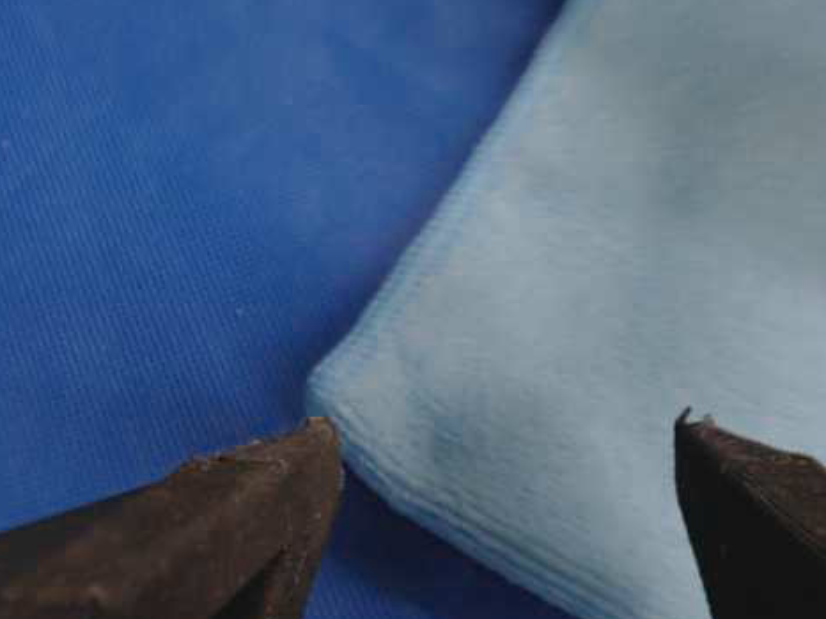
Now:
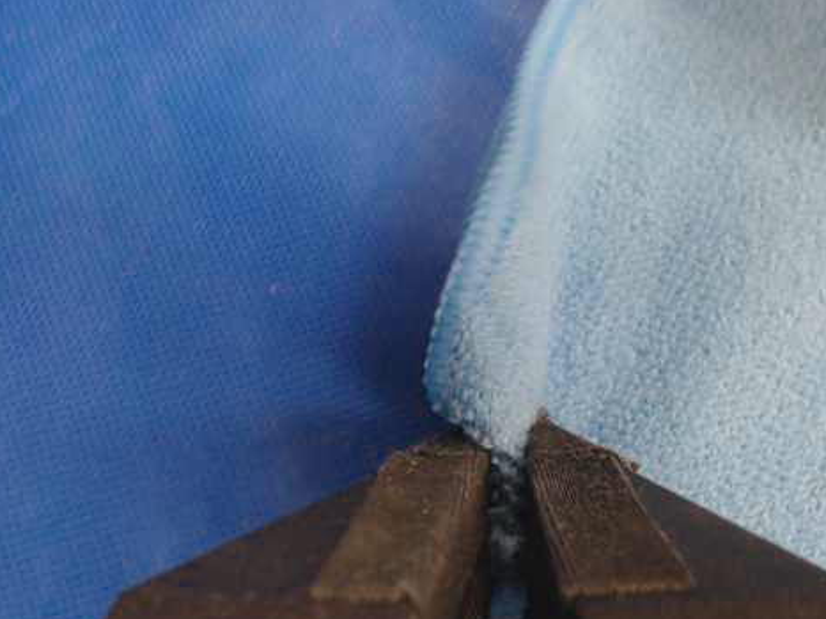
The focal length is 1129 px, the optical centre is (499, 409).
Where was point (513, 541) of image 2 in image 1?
moved
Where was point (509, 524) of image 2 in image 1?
moved
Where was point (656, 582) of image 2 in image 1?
on the gripper
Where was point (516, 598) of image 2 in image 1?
moved
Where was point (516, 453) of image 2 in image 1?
moved
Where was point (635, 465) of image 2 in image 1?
moved
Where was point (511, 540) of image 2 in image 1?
moved
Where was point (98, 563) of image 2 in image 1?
hidden
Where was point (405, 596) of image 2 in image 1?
on the gripper
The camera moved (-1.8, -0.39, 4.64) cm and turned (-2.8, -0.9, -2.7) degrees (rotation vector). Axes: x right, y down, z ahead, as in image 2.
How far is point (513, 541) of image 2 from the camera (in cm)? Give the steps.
In image 1: it moved, so can't triangulate
Depth ≈ 13.6 cm
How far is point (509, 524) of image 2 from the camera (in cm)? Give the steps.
In image 1: it moved, so can't triangulate
Depth ≈ 13.6 cm
